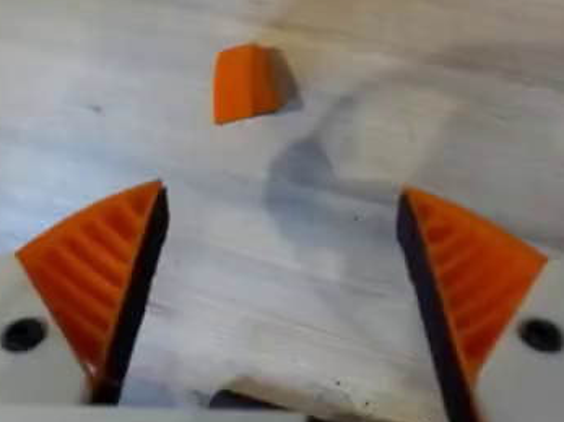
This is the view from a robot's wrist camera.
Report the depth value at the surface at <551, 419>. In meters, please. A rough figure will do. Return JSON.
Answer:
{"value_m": 0.12}
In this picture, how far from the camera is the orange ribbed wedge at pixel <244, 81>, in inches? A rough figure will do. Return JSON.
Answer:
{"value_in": 13}
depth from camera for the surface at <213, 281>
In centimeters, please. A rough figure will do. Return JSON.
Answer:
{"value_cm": 40}
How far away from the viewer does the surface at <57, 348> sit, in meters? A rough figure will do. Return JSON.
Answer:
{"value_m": 0.13}
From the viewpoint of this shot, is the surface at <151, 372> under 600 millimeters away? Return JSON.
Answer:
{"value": true}
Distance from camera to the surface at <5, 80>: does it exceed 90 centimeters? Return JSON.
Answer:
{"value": false}
